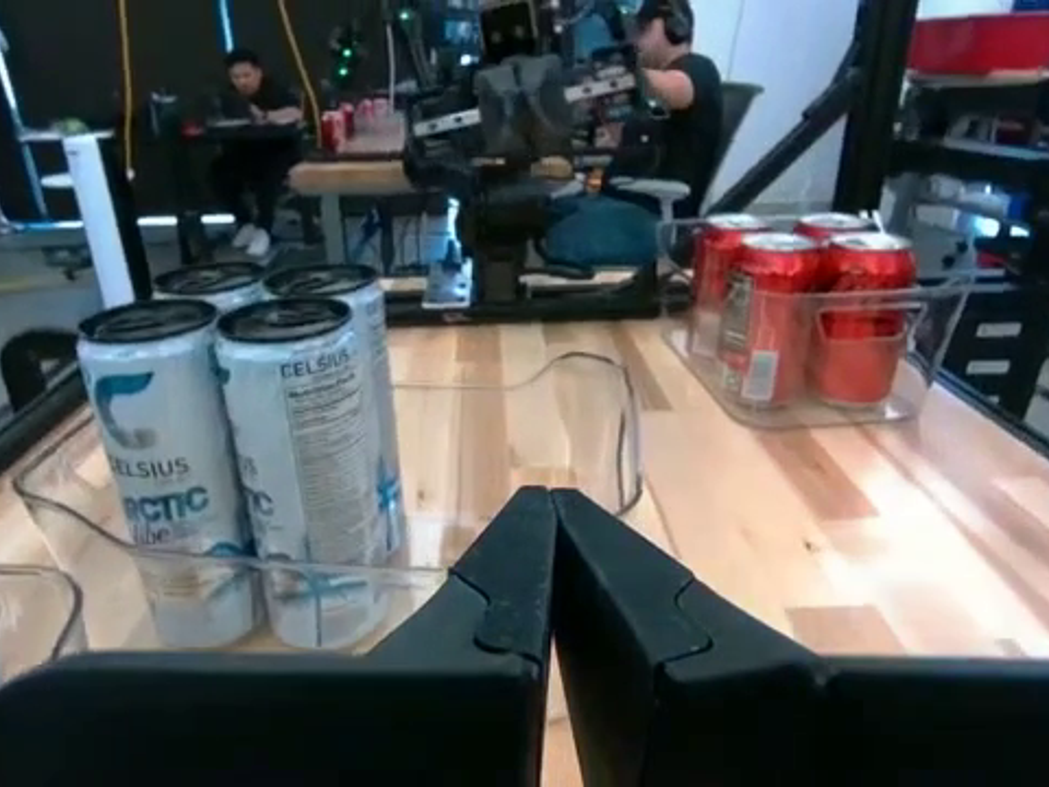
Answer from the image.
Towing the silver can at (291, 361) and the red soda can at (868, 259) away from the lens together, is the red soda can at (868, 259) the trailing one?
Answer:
No
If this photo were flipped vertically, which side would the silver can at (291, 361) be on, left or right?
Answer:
Left
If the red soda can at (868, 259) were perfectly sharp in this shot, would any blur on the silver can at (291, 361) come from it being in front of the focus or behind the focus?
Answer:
In front of the focus
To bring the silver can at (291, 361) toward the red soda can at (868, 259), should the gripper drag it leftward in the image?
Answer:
No
